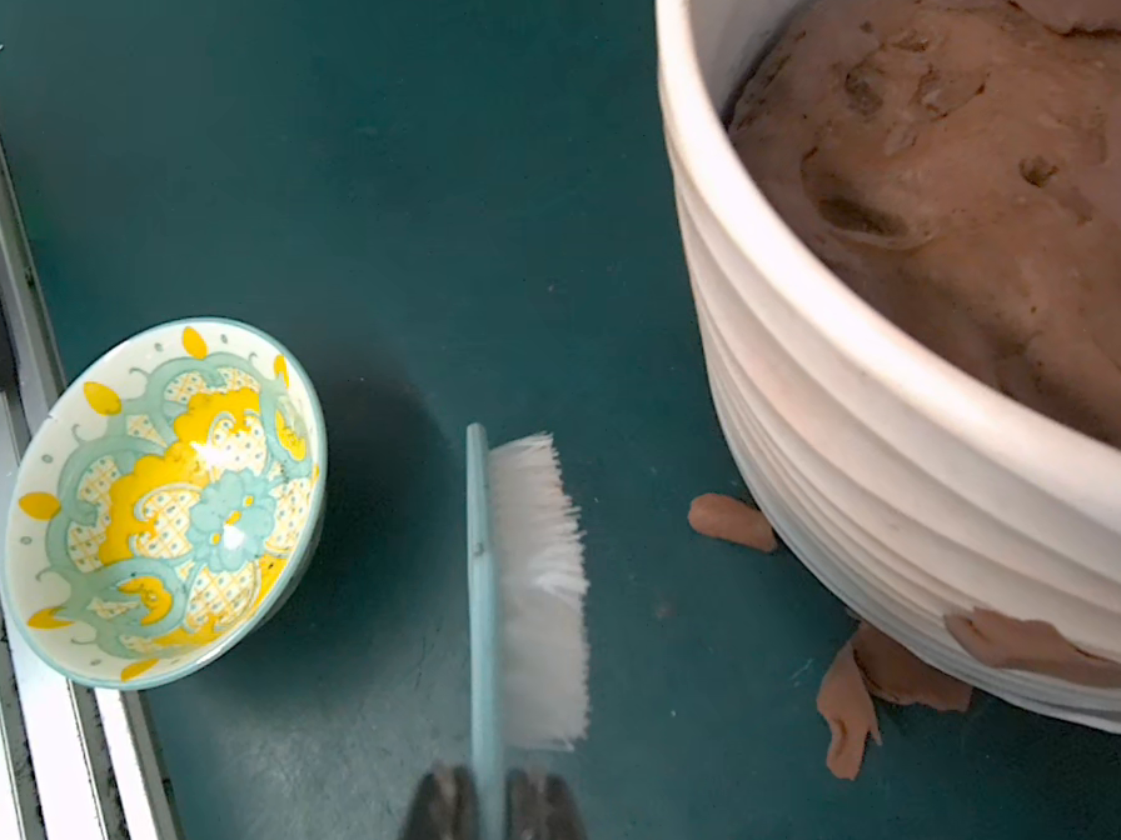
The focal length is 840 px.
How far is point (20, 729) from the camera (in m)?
0.33
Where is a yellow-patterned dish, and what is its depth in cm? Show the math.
Pixel: (175, 468)
Edge pixels: (64, 393), (263, 616)
Size in the image = √((263 - 64)² + (616 - 393)²) = 299 px
Real size ≈ 10.9 cm
Depth = focal length × real size / size in the image = 840 × 10.9 / 299 = 30.6 cm
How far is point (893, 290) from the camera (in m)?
0.19
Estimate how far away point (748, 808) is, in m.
0.25
